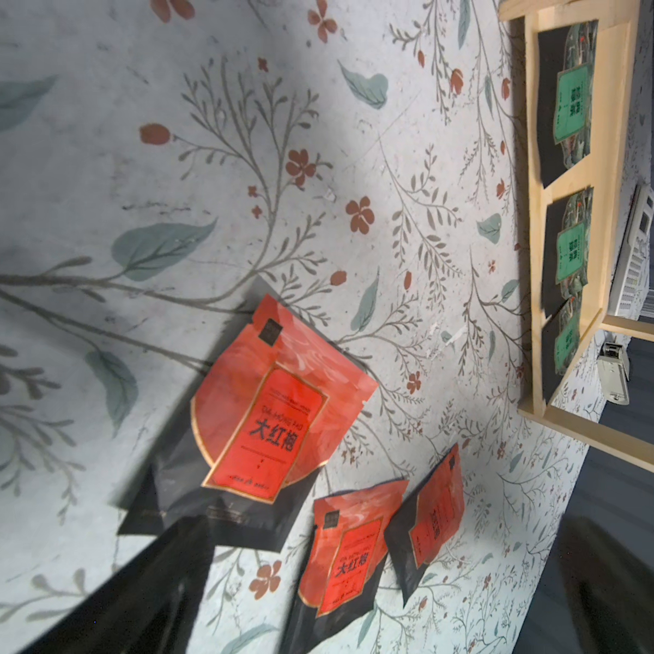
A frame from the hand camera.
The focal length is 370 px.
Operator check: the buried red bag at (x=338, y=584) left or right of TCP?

Left

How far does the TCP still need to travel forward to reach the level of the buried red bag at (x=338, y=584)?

66 millimeters

